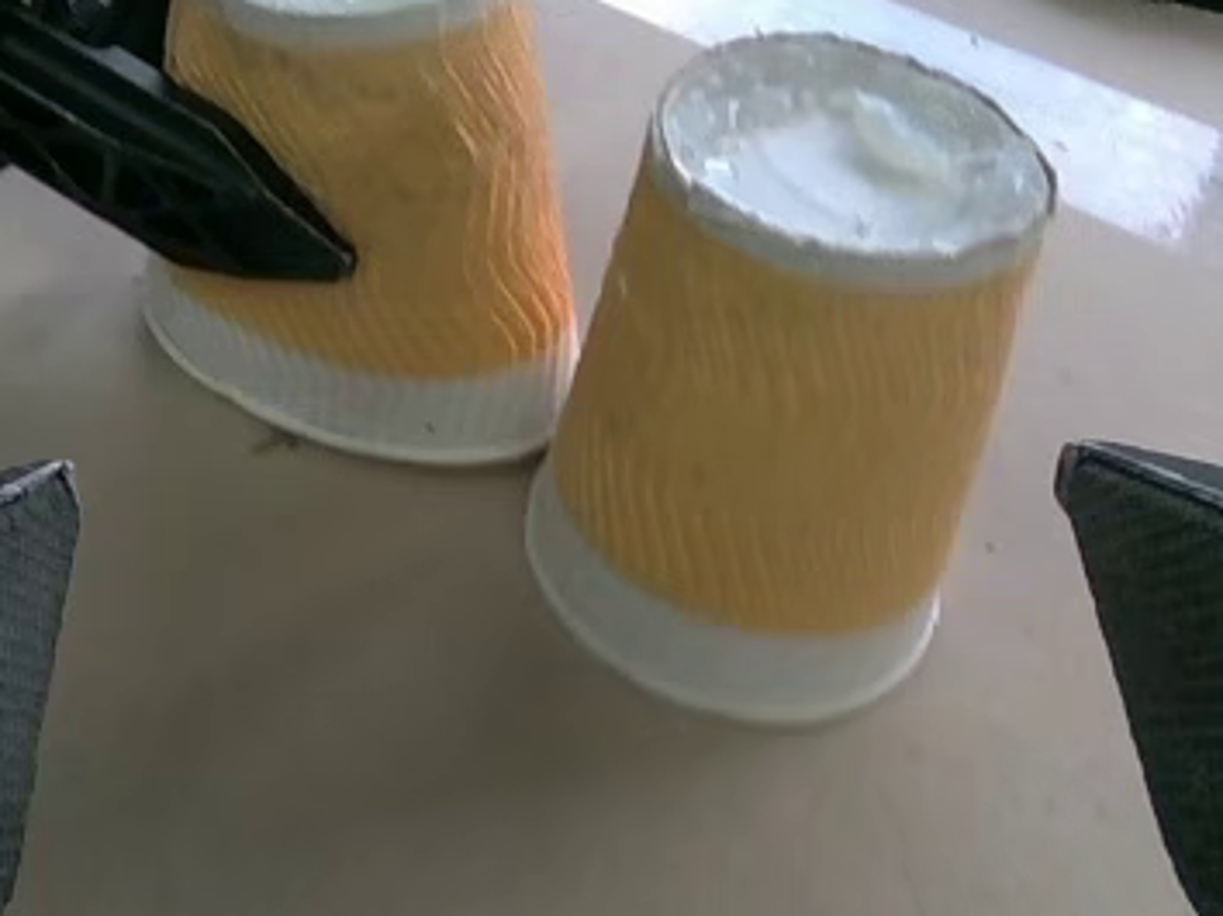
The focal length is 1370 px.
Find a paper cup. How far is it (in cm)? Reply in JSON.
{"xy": [751, 489], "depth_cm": 18.7}
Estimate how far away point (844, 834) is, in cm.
19.1
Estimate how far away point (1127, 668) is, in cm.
9.4
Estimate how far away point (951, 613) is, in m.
0.220
